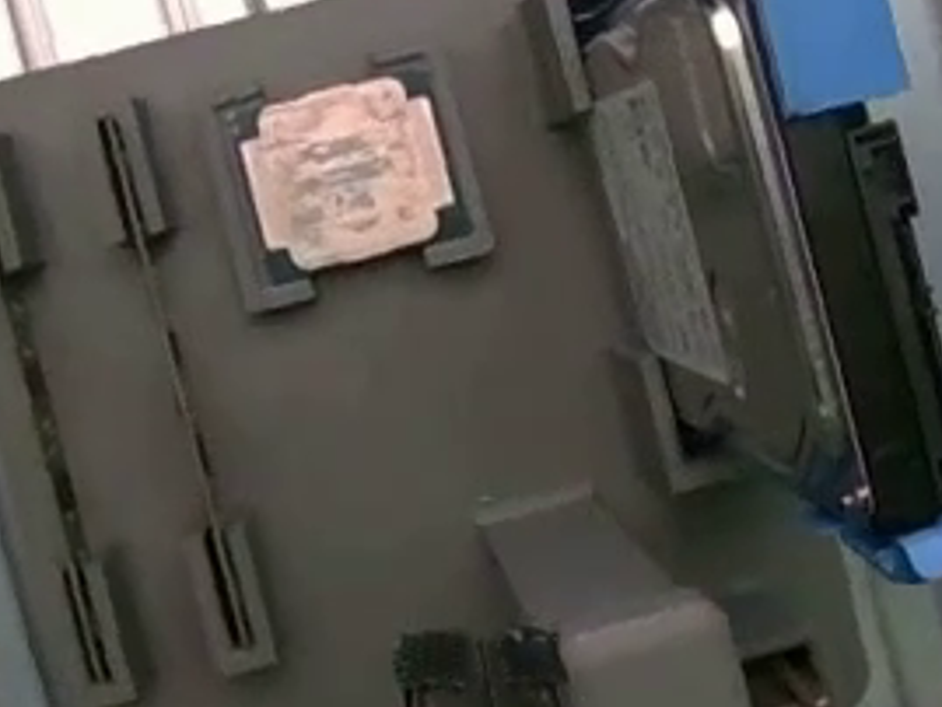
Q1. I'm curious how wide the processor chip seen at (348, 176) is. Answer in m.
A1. 0.048

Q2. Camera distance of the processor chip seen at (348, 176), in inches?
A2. 13.7

